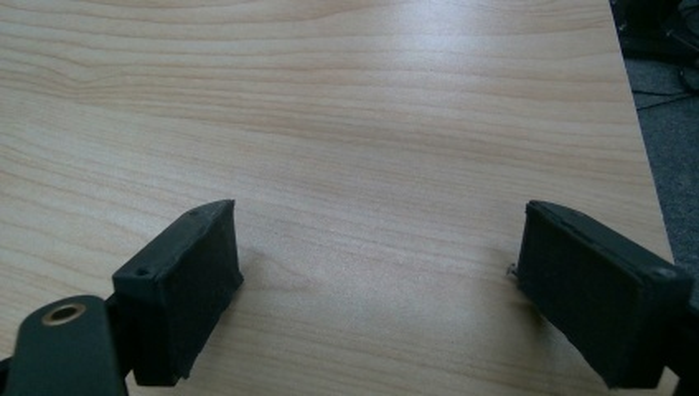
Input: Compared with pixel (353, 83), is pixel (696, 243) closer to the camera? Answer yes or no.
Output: No.
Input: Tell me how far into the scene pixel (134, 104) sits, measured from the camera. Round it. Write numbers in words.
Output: Thirteen centimetres.
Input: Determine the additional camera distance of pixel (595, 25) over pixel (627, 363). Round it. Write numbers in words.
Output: Nine centimetres.
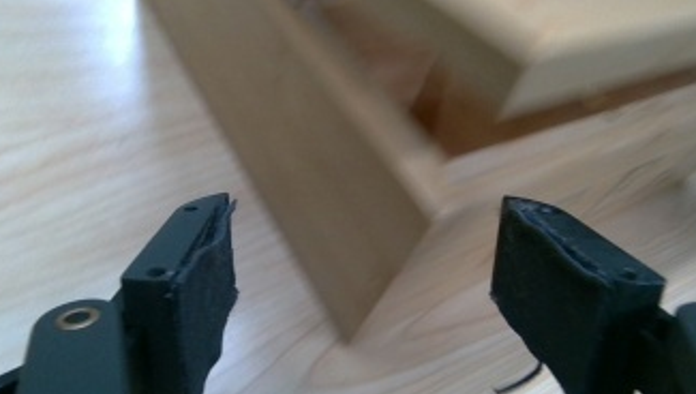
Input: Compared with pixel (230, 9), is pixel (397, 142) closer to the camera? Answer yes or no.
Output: Yes.
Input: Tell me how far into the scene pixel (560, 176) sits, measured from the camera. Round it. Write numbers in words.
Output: Fourteen centimetres.
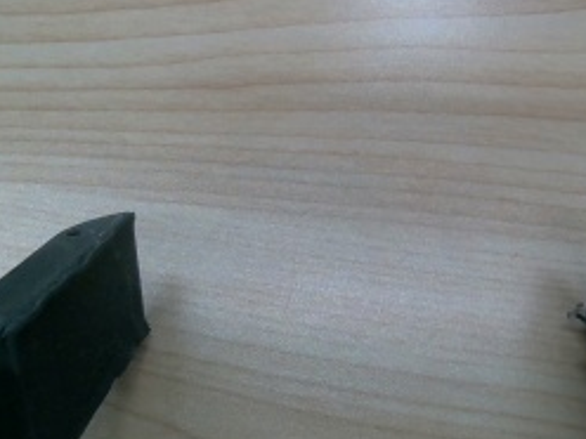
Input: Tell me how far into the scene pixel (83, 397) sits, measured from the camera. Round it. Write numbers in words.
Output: Seven centimetres.
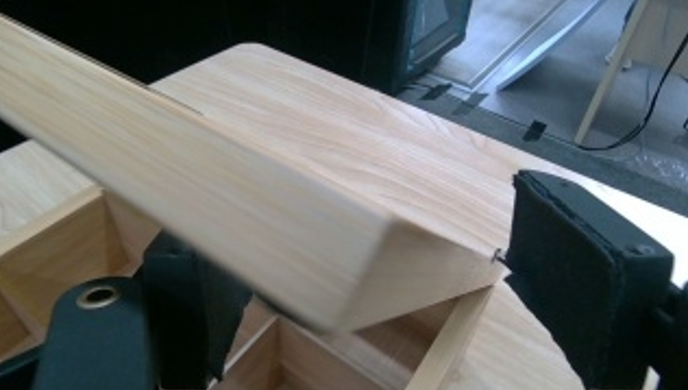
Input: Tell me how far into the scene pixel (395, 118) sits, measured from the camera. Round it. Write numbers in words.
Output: Forty-nine centimetres.
